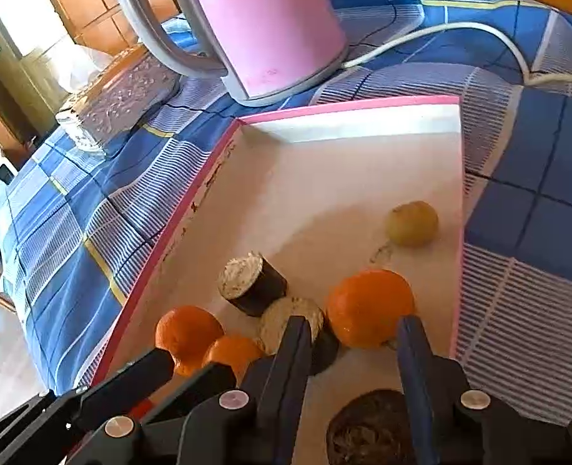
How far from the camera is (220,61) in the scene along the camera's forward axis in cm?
35.4

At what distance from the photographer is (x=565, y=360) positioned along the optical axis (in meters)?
0.136

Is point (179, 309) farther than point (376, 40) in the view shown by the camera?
No

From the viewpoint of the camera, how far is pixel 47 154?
73.0cm

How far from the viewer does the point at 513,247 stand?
18.4cm

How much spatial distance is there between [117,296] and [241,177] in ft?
0.450

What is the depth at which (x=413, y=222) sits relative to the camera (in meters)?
0.194

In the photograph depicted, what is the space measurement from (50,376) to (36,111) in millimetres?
3985

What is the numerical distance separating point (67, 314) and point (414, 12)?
0.495 m

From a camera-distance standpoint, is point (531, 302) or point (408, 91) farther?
point (408, 91)

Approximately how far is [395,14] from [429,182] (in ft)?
1.011

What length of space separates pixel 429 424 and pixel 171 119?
0.492 metres

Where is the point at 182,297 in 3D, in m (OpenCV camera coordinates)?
(-0.070, 0.043, 0.250)

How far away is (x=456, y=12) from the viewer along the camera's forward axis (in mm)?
354

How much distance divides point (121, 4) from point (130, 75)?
22.7 centimetres

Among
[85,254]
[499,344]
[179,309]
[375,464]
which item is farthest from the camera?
[85,254]

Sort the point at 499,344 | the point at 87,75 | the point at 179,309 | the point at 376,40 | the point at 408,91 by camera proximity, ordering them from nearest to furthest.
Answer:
1. the point at 499,344
2. the point at 179,309
3. the point at 408,91
4. the point at 376,40
5. the point at 87,75

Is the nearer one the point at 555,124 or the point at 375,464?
the point at 375,464

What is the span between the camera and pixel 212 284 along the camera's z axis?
24.8 centimetres

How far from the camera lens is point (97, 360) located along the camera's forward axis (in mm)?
249

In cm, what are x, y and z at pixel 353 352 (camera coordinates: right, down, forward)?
(3.2, 6.0, 18.2)

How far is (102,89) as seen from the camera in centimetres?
46.8

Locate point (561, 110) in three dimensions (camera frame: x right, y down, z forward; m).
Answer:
(0.188, -0.086, 0.207)
